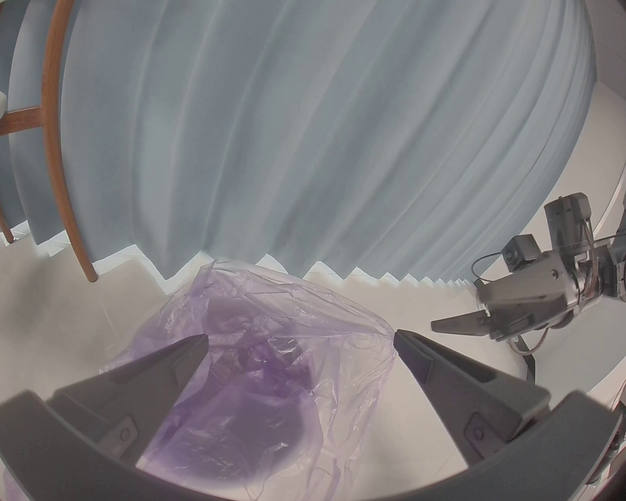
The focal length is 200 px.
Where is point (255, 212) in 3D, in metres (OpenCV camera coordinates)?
(-0.121, -0.079, 0.402)

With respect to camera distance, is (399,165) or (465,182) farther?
(465,182)

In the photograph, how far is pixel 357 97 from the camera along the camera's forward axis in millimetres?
369

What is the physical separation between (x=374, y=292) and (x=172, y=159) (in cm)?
84.8

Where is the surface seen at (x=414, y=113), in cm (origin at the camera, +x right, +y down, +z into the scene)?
(21.6, -27.7, 33.3)

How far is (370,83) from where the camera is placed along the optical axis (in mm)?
345

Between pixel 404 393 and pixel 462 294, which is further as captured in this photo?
pixel 462 294

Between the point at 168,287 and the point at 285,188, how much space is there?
1.273 ft

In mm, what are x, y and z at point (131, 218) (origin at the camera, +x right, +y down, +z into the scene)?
(-438, -73, 362)

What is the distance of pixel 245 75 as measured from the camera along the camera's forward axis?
0.844 feet

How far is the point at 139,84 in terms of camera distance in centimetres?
19.5

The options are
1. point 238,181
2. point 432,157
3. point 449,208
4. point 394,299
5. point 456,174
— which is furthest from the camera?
point 394,299

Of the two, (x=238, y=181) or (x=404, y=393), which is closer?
(x=238, y=181)

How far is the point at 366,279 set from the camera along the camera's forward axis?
0.89 meters

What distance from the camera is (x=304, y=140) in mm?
328

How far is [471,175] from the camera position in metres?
0.60

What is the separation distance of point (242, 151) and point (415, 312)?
980 mm

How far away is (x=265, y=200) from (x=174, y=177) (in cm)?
17.4

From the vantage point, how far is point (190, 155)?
271 mm

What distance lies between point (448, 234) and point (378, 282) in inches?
16.47

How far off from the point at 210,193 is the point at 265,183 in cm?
14.4

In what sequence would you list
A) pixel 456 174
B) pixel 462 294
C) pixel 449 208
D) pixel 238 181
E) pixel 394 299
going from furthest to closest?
pixel 462 294, pixel 394 299, pixel 449 208, pixel 456 174, pixel 238 181

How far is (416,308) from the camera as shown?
0.93m
